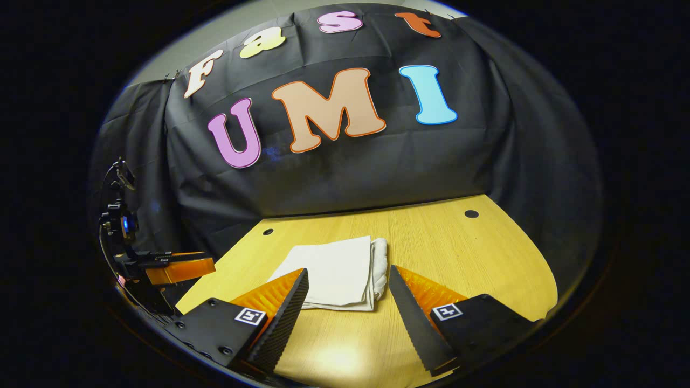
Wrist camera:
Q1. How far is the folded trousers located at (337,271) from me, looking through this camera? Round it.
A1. 38 centimetres.

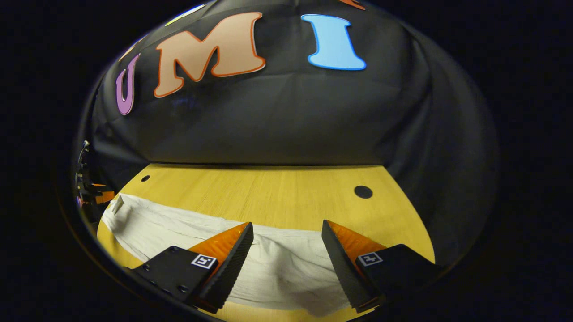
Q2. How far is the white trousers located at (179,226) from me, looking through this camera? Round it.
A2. 22 centimetres.

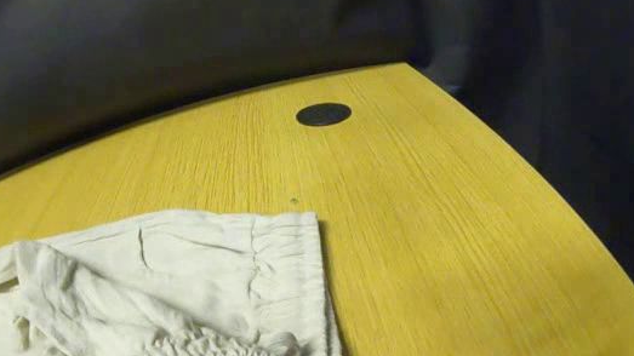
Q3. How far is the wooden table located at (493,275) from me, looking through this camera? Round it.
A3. 18 centimetres.

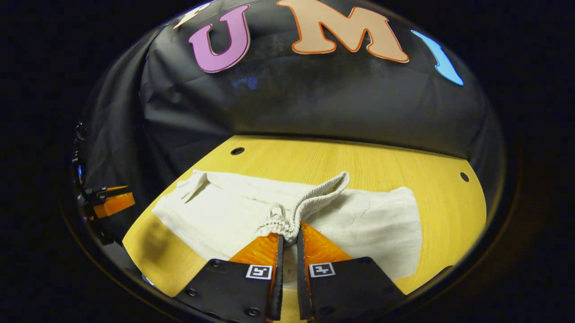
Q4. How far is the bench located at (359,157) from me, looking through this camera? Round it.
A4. 39 centimetres.

